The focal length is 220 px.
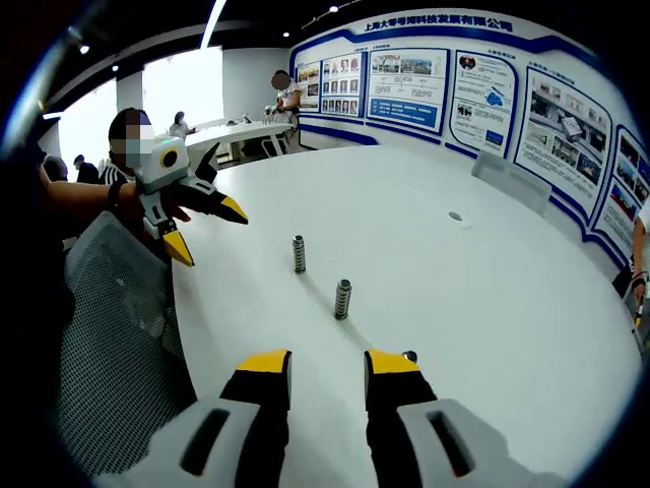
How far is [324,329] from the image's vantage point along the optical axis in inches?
9.18

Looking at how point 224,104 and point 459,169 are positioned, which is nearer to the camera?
point 459,169

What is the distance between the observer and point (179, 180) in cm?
23.0

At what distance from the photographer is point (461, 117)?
1502 millimetres

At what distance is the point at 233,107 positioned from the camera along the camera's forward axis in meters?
3.25

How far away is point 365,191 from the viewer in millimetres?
538

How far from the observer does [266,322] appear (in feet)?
0.78

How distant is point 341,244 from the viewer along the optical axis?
1.178ft

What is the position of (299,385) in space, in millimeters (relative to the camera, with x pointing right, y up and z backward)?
(-29, -132, -180)

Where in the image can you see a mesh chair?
(112, 334)

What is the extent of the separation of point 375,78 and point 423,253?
2.87 m

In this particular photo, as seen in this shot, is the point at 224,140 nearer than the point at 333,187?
No

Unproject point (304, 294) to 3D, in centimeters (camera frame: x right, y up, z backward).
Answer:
(-3.2, -5.6, -27.3)

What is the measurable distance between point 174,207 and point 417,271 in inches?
15.10

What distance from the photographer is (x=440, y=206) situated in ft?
1.64

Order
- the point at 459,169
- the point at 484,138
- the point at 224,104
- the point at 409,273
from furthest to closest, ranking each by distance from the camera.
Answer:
the point at 224,104, the point at 484,138, the point at 459,169, the point at 409,273

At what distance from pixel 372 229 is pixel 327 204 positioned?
0.416ft

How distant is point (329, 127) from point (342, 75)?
978mm
